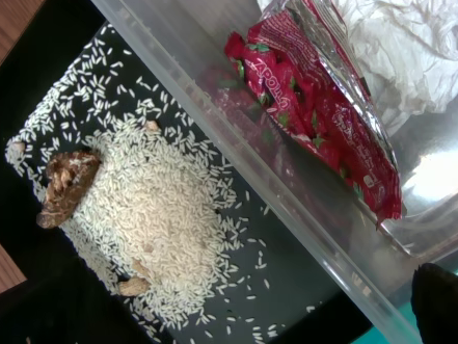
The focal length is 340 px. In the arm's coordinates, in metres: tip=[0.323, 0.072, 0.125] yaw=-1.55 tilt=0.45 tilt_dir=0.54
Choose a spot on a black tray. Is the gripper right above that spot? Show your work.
Black tray: at (63, 26)
Spot straight below the gripper: (297, 196)
Offset right in the image ≈ -0.159 m
Offset up in the image ≈ 0.111 m
Image right, in the arm's axes = (cos(yaw), sin(yaw)) = (cos(-1.55), sin(-1.55)) = (0.021, -1.000)
Image up, in the arm's axes = (-sin(yaw), cos(yaw)) = (1.000, 0.021)
Move = offset right × image right + offset up × image up = -0.159 × (0.021, -1.000) + 0.111 × (1.000, 0.021) = (0.108, 0.161) m
Target = tip + move = (0.323, 0.072) + (0.108, 0.161) = (0.431, 0.233) m
Distance to move = √(0.108² + 0.161²) = 0.194 m
Lined up (within 0.02 m)? 0.194 ≥ 0.02, so no
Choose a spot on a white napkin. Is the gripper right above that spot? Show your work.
White napkin: at (426, 23)
Spot straight below the gripper: (297, 196)
Offset right in the image ≈ 0.064 m
Offset up in the image ≈ 0.095 m
Image right, in the arm's axes = (cos(yaw), sin(yaw)) = (cos(-1.55), sin(-1.55)) = (0.021, -1.000)
Image up, in the arm's axes = (-sin(yaw), cos(yaw)) = (1.000, 0.021)
Move = offset right × image right + offset up × image up = 0.064 × (0.021, -1.000) + 0.095 × (1.000, 0.021) = (0.096, -0.062) m
Target = tip + move = (0.323, 0.072) + (0.096, -0.062) = (0.419, 0.010) m
Distance to move = √(0.096² + (-0.062)²) = 0.114 m
Lined up (within 0.02 m)? 0.114 ≥ 0.02, so no
